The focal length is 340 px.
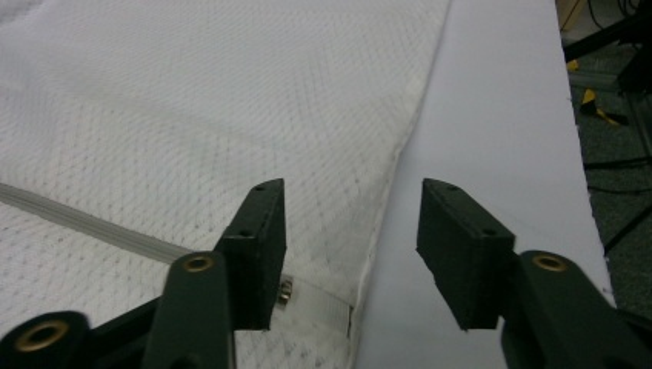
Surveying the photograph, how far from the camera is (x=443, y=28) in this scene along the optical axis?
257 mm

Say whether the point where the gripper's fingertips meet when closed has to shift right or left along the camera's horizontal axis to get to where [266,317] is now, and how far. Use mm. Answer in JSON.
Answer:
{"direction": "left", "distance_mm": 22}

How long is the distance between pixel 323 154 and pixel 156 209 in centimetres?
9.3

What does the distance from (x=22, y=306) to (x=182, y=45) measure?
19.9cm

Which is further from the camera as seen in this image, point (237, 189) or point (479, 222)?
point (237, 189)

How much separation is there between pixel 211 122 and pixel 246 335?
13.1 centimetres

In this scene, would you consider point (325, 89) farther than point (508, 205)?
Yes

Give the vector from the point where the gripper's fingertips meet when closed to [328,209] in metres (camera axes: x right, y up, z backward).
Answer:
(-0.007, -0.006, -0.054)

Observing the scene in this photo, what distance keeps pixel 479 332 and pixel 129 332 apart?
123 mm

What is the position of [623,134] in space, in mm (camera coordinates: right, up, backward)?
(938, 156, -1042)

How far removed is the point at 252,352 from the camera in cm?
12.9

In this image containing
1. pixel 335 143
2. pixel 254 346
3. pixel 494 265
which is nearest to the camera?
pixel 494 265

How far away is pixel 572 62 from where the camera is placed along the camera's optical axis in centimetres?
122.2

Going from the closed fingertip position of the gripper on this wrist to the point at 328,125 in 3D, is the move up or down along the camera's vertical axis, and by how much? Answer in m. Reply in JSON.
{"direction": "up", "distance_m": 0.042}

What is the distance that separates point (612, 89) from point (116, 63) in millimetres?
1500

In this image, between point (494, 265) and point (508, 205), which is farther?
point (508, 205)

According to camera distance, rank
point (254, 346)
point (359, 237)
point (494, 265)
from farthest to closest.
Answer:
1. point (359, 237)
2. point (254, 346)
3. point (494, 265)

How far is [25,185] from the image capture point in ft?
0.613

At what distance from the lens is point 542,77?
219mm

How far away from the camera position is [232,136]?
0.200 m

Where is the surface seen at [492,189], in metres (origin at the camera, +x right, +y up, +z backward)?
(0.086, -0.003, -0.170)

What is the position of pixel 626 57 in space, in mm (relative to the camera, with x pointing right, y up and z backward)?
(1117, 469, -1231)

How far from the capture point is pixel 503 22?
258 mm

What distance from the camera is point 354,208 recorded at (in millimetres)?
166

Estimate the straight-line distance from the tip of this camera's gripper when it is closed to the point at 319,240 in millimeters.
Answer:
49

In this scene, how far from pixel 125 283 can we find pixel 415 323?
5.06 inches

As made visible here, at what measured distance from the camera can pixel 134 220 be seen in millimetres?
170
